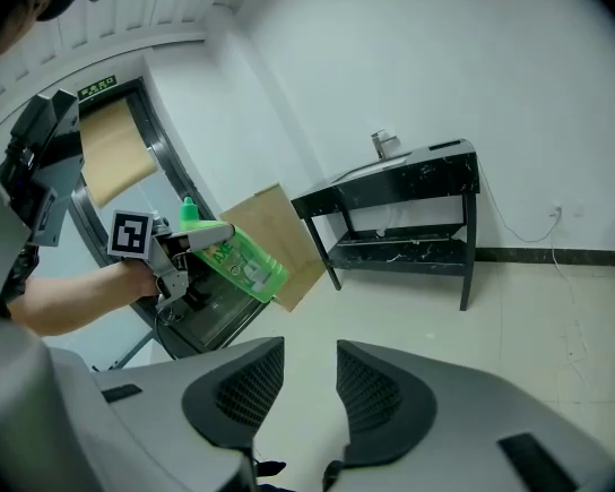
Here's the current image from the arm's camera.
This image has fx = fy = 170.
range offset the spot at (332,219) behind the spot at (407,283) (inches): 12
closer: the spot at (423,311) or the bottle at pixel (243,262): bottle at pixel (243,262)
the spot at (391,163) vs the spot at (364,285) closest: spot at (391,163)
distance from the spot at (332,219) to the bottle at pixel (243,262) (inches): 47
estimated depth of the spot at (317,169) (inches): 52
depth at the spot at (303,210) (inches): 42
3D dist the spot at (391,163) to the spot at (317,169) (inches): 27
